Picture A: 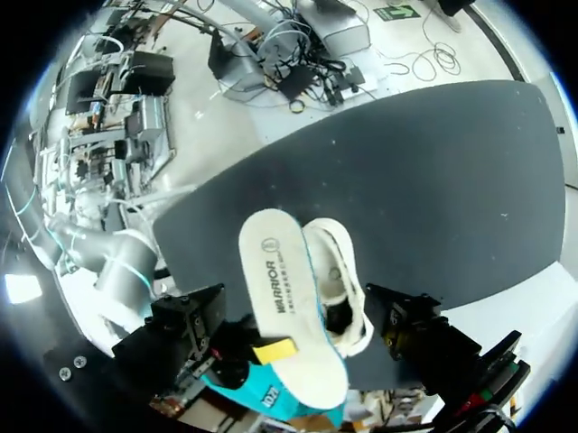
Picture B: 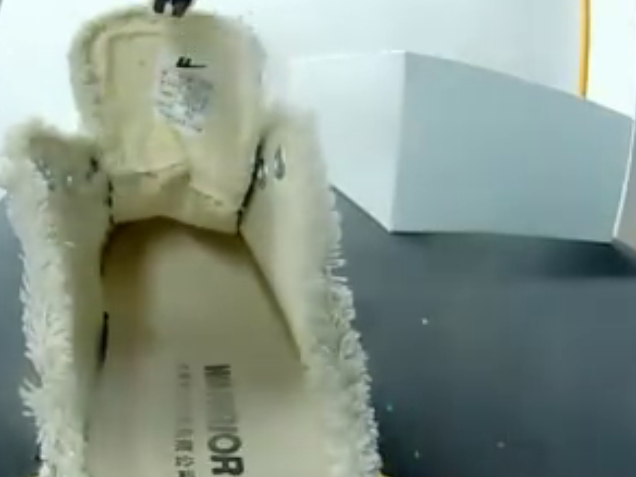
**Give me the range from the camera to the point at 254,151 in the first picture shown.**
107.3cm

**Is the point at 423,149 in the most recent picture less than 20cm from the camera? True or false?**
false

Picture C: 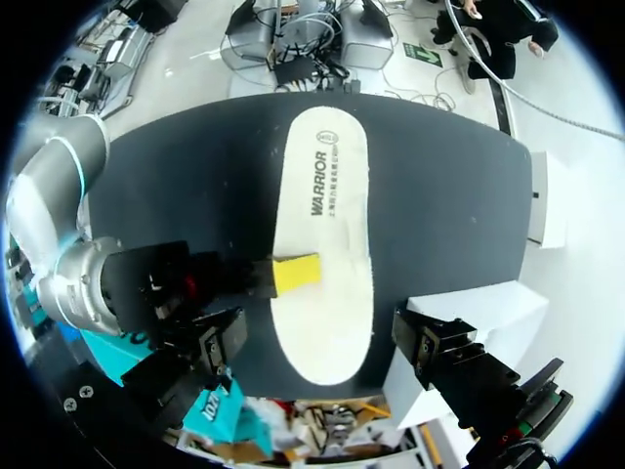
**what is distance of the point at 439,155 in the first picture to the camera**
19.4cm

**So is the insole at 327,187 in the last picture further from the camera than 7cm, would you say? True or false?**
true

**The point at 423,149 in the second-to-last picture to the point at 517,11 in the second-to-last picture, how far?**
159.5cm

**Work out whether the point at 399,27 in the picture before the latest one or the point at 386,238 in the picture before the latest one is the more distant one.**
the point at 399,27 in the picture before the latest one

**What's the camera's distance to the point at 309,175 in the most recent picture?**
14.9cm

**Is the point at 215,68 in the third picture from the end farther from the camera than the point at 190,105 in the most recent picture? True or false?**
false

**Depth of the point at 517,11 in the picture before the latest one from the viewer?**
150.8cm

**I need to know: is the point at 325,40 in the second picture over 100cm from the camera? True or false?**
true

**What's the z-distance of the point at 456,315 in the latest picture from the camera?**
28.4cm

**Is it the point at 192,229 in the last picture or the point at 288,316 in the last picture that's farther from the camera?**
the point at 192,229 in the last picture

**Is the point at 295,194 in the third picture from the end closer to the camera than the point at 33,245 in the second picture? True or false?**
false

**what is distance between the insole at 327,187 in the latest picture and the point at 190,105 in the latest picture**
124.0cm

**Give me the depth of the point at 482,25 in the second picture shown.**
149.5cm

